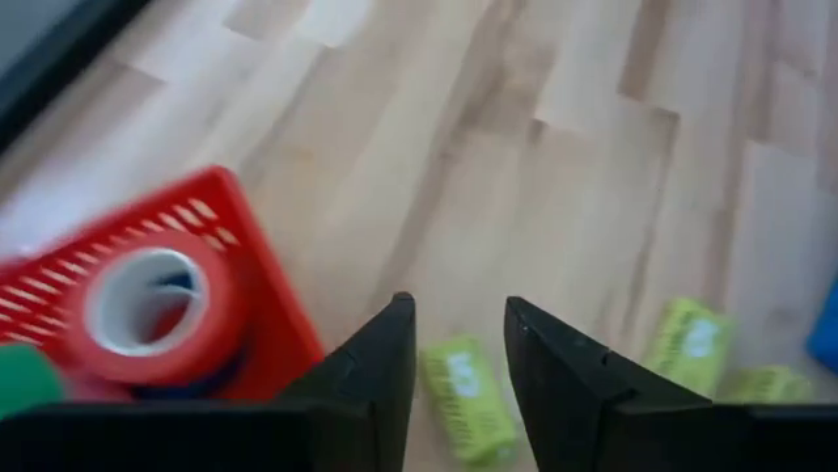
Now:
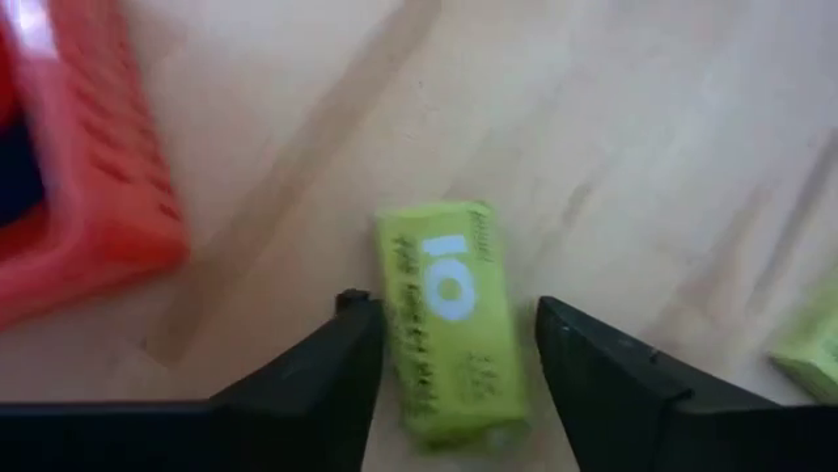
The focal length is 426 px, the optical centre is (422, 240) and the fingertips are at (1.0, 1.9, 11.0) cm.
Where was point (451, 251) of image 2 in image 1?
[462, 361]
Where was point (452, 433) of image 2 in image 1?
[480, 454]
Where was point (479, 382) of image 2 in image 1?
[488, 424]
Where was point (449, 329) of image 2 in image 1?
[469, 401]
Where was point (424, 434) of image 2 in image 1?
[467, 458]
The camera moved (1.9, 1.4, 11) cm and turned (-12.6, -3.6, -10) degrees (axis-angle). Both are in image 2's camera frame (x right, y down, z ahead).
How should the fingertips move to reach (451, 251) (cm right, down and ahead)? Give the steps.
In image 1: (462, 361)
Lens distortion: small, but the point shifts too little to triangulate reliably
Estimated depth: about 10.4 cm
Right of the camera = (x - centre x) * depth / focal length = (451 - 422) * 10.4 / 426 = 0.7 cm
Down from the camera = (y - centre y) * depth / focal length = (251 - 240) * 10.4 / 426 = 0.3 cm
Offset = (right, down, depth) - fingertips = (0.7, 0.3, 10.4) - (1.0, 1.9, 11.0) = (-0.3, -1.6, -0.6) cm
Is that point where the fingertips would close? maybe
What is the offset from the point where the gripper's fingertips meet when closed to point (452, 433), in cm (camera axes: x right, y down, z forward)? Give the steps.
In image 1: (480, 454)
Lens distortion: small
Without the rotation = (480, 454) rotated by (12.6, 3.6, 10) degrees = (474, 357)
Disparity in y = 357 - 433 = -76 px
Pixels from centre = 357 - 240 = 117 px
Depth = (focal length * move down - pixels from centre * move ahead) / disparity = (426 * 1.4 - 117 * 11) / (-76) = (596.4 - 1287) / (-76) = -690.6 / (-76) = 9.1 cm
Right of the camera = (x - centre x) * depth / focal length = (452 - 422) * 9.1 / 426 = 0.6 cm
Down from the camera = (y - centre y) * depth / focal length = (433 - 240) * 9.1 / 426 = 4.1 cm
Offset = (right, down, depth) - fingertips = (0.6, 4.1, 9.1) - (1.0, 1.9, 11.0) = (-0.4, 2.2, -1.9) cm
Is that point where the fingertips would close? maybe
